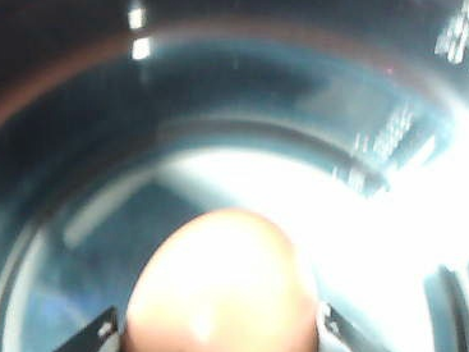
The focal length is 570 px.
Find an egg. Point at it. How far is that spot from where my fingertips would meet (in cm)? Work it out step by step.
Where the fingertips would meet: at (219, 321), depth ~ 13.4 cm
Egg: at (219, 339), depth ~ 10.7 cm
Forward = object depth - fingertip depth = 10.7 - 13.4 = -2.7 cm
Right of the fingertips ~ 0.0 cm
Down from the fingertips ~ -0.2 cm
Total distance = sqrt(forward**2 + right**2 + down**2) = sqrt((-2.7)**2 + 0.0**2 + (-0.2)**2) = 2.7 cm
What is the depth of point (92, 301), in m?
0.186
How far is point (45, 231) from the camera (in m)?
0.190
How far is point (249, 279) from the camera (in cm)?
11.4
